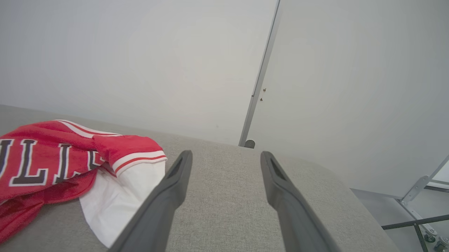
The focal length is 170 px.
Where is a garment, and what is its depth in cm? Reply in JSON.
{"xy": [53, 151], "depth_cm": 19.1}
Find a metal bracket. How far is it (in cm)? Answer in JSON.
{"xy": [410, 196], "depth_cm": 81.3}
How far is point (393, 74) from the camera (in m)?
0.596
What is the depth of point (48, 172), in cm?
17.8
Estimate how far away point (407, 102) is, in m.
0.635
